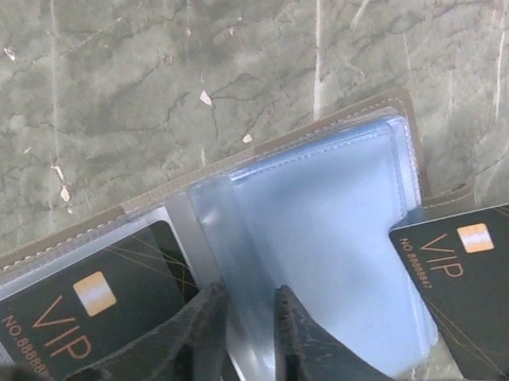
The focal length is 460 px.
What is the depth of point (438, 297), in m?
0.169
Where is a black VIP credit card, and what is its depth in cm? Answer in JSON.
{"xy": [71, 318], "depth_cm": 12.9}
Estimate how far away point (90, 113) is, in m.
0.128
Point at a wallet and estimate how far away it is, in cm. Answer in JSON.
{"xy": [275, 220], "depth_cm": 14.5}
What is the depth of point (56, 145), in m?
0.127
